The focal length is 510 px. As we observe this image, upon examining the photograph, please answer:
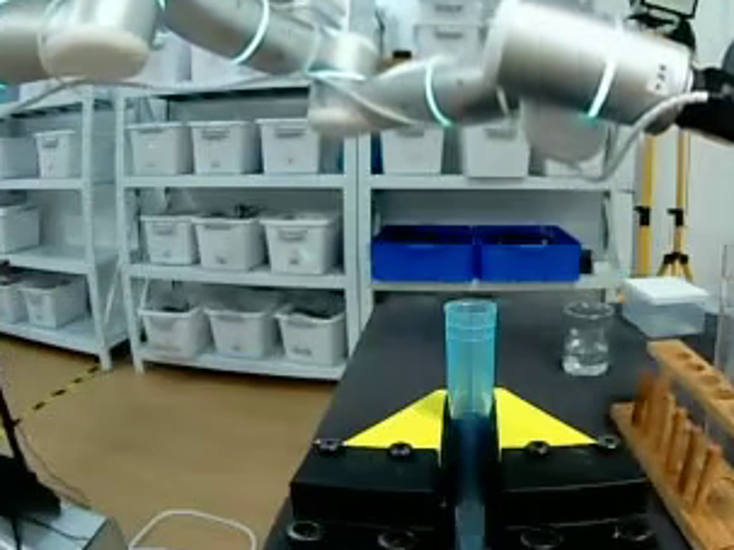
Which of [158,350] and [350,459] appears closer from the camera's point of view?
[350,459]

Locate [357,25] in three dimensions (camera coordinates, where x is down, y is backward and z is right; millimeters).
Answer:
(-1012, -1928, -72)

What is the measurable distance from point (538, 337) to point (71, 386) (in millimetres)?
2324

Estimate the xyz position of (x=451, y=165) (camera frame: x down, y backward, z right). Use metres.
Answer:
(-0.458, -2.093, 0.352)

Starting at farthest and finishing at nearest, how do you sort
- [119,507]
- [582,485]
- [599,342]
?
[119,507]
[599,342]
[582,485]

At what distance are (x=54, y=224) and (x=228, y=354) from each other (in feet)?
5.587

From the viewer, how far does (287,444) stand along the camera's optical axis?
1.848 m

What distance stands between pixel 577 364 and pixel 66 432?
6.630ft

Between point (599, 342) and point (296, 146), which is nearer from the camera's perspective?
point (599, 342)

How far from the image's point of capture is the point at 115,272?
271.6 cm

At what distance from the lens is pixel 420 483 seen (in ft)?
0.324

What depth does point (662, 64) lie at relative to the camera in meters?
0.367

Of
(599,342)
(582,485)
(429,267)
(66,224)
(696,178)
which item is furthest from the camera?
(66,224)

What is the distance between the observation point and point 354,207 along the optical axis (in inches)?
81.62

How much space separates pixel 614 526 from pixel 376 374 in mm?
570

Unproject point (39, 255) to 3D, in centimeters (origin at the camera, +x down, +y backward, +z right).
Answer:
(-4.0, -253.4, -192.2)

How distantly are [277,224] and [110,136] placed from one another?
4.478 feet

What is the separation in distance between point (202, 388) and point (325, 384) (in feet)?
1.936

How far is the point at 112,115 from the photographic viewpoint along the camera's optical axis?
2647mm

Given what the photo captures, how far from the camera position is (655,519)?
31.3cm

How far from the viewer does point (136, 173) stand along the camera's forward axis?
2.242 meters

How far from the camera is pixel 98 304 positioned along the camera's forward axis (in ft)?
7.871
